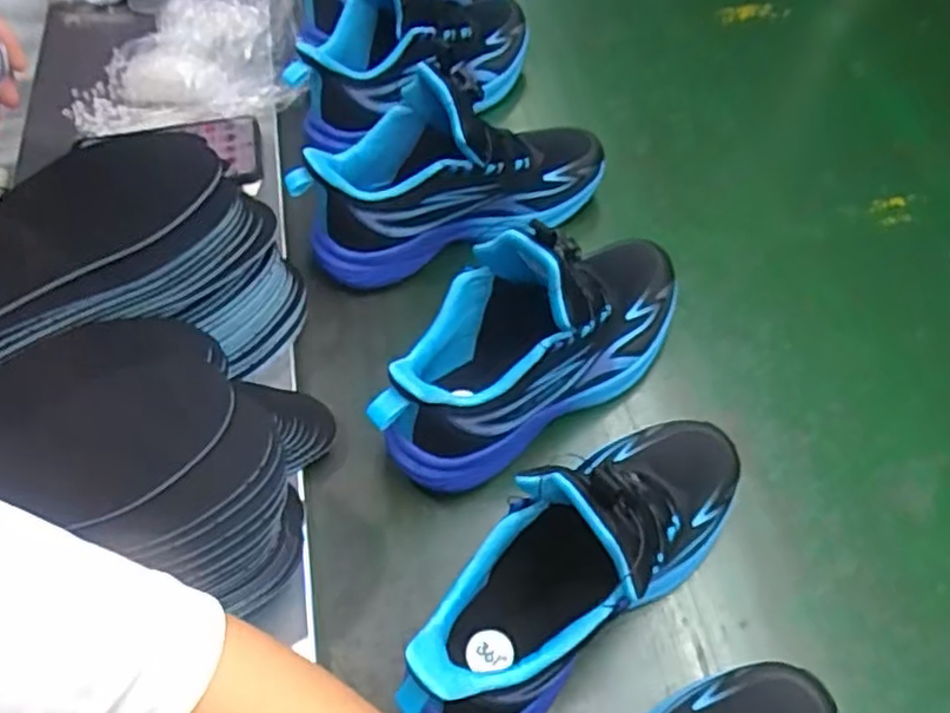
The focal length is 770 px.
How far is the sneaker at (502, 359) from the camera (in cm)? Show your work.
Edge pixels: (377, 430), (663, 248)
Actual size across the view ≈ 23.3 cm
Size in the image = sqrt((663 - 377)^2 + (430 - 248)^2) = 339 px
Distance from the camera = focal length * actual size / size in the image = 770 * 23.3 / 339 = 52.9 cm
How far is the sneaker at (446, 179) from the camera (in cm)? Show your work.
Edge pixels: (310, 246), (601, 143)
Actual size across the view ≈ 24.9 cm
Size in the image = sqrt((601 - 310)^2 + (246 - 143)^2) = 309 px
Distance from the camera = focal length * actual size / size in the image = 770 * 24.9 / 309 = 62.0 cm
